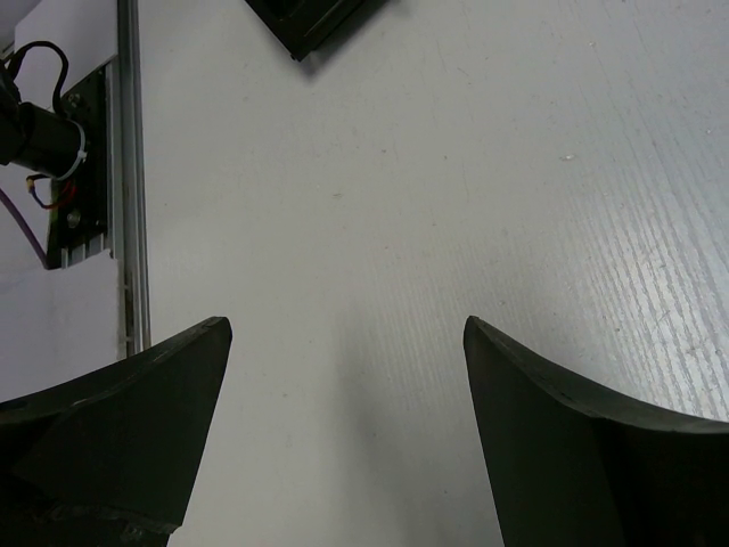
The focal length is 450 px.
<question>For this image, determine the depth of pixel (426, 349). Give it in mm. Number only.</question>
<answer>266</answer>
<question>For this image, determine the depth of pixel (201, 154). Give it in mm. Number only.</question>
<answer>397</answer>
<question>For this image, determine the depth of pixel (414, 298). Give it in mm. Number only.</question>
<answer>276</answer>
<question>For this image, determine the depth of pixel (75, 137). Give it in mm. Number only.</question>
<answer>454</answer>
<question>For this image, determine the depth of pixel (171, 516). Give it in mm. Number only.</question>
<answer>107</answer>
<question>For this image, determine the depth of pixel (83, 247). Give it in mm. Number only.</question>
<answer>450</answer>
